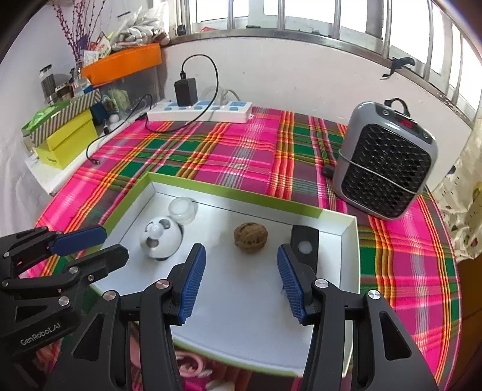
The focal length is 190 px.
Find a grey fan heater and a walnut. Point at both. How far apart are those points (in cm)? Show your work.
Grey fan heater: pixel (387, 158), depth ≈ 14.2 cm
Walnut: pixel (250, 235), depth ≈ 15.7 cm
Offset across the image ≈ 16.1 cm
Depth offset = 15.7 − 14.2 = 1.5 cm
Total distance = √(offset across the image² + depth offset²) = √(16.1² + 1.5²) = 16.2 cm
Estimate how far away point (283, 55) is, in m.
0.350
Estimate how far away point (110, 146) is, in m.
0.325
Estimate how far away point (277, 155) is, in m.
0.281
